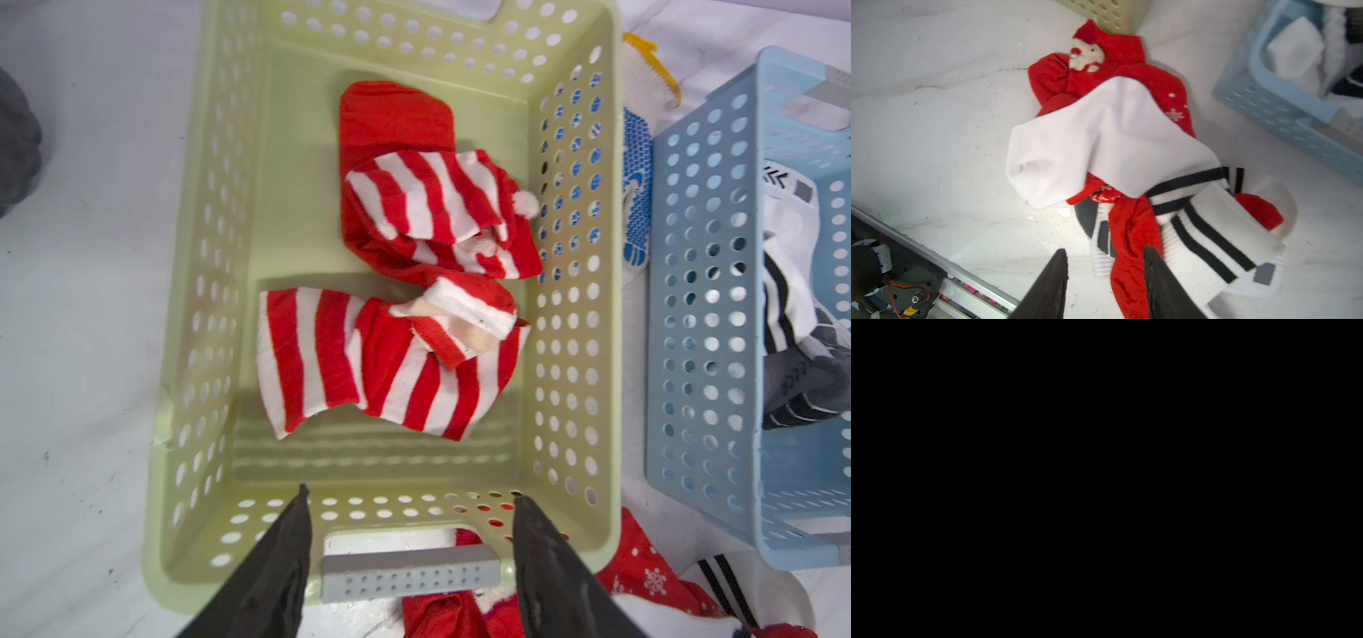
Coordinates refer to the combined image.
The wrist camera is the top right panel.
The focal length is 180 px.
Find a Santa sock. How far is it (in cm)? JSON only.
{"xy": [1086, 55], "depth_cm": 19.5}
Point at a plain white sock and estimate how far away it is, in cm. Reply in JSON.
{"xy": [1100, 138], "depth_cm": 16.2}
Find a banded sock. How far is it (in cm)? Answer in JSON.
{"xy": [1211, 237], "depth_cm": 15.0}
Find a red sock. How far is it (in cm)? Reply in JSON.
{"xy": [1128, 229], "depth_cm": 17.5}
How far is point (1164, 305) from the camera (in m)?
0.066
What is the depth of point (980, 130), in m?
0.238
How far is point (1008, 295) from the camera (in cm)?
23.5
